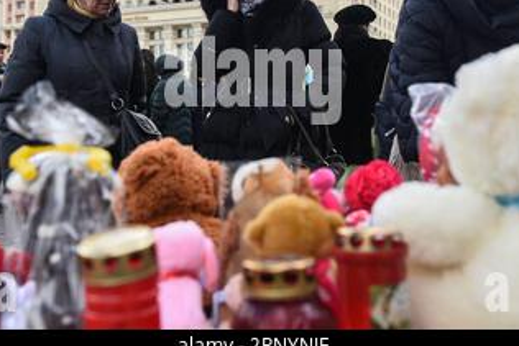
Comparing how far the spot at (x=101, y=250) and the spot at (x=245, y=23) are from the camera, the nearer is the spot at (x=101, y=250).
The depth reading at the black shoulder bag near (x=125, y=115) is 2.99 m.
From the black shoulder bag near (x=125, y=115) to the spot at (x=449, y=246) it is 1.81 m.
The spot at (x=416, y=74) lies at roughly 2.18 m from the camera.
